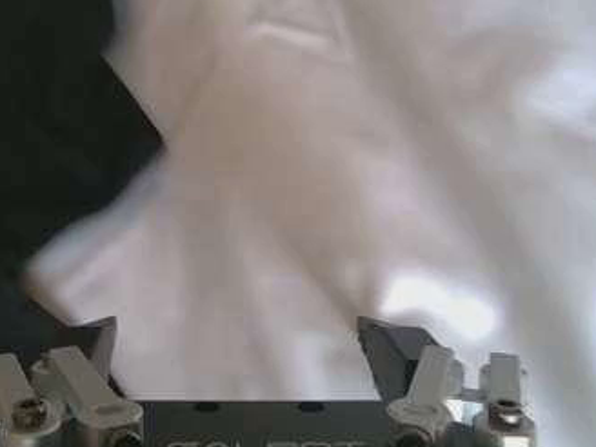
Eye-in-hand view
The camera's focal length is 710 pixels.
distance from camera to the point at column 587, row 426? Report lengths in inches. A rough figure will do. 8 in
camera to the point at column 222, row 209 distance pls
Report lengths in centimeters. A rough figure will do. 27 cm
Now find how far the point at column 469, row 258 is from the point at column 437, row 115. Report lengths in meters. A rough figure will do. 0.05 m
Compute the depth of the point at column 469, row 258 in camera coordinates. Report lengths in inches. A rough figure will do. 9 in
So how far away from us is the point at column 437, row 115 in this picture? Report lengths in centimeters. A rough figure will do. 25 cm
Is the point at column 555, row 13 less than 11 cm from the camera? no
